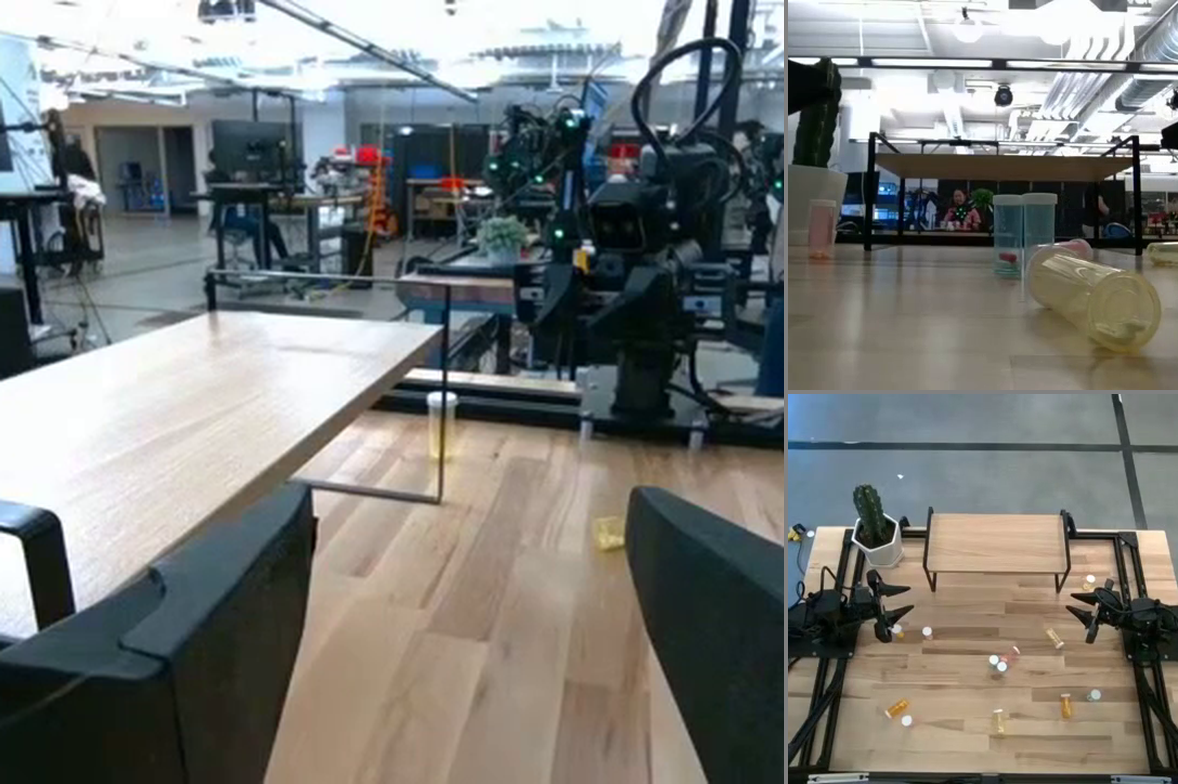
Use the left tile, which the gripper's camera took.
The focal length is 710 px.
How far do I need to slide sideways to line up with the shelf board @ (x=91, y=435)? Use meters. left by 0.145m
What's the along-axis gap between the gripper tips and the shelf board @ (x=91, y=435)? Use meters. ~0.167m
